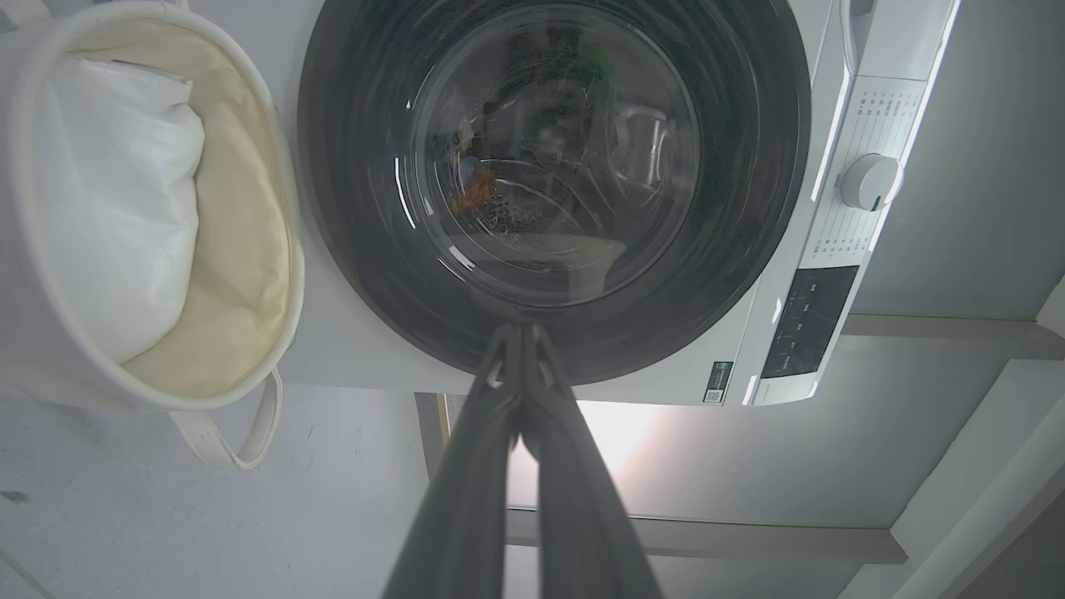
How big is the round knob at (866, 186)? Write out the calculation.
Real size ≈ 4.8 cm
Opposite edges: (861, 208), (875, 154)
Size in the image = sqrt((875 - 861)^2 + (208 - 154)^2) = 56 px
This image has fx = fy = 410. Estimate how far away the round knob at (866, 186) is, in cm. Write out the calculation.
Depth = focal length * real size / size in the image = 410 * 4.8 / 56 = 35.1 cm
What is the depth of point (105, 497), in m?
0.434
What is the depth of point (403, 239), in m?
0.454
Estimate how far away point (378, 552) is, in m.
1.172
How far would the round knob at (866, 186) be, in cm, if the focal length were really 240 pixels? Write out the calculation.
Depth = focal length * real size / size in the image = 240 * 4.8 / 56 = 20.6 cm
